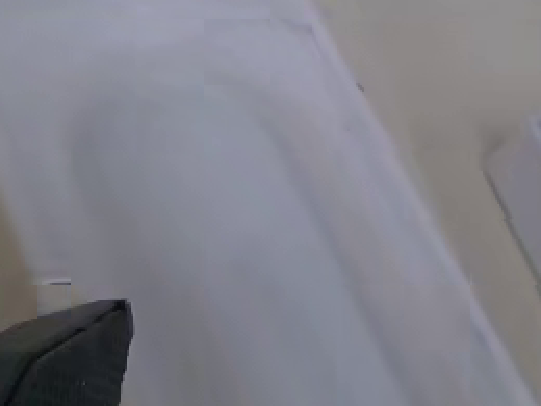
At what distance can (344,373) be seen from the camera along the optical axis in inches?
6.90

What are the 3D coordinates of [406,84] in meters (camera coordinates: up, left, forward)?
(0.034, -0.040, 0.239)

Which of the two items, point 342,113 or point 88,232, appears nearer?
point 88,232

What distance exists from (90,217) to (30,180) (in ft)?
0.05

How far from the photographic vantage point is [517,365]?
194 millimetres

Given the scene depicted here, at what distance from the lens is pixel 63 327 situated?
0.291 feet

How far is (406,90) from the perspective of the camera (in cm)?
23.7

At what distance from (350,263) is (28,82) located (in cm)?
8.3

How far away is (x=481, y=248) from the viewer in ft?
0.69

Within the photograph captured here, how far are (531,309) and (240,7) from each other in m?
0.11

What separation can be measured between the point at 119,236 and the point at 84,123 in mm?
30

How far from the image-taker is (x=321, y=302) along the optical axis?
0.603 ft

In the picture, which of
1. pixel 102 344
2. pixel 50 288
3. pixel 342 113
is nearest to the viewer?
pixel 102 344

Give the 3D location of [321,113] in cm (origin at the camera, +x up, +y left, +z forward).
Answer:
(2.3, -1.4, 21.8)

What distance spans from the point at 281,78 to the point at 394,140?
3.5 cm

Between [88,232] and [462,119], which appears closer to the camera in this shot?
[88,232]

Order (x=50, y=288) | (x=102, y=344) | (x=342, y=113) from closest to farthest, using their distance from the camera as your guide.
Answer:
(x=102, y=344) < (x=50, y=288) < (x=342, y=113)

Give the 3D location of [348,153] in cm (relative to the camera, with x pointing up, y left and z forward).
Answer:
(1.3, -2.0, 21.3)

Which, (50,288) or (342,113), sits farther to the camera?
(342,113)

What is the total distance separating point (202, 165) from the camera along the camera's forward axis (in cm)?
19.4

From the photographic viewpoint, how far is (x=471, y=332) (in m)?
0.19

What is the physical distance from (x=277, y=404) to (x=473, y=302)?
0.06m

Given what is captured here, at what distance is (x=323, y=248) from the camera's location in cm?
19.2
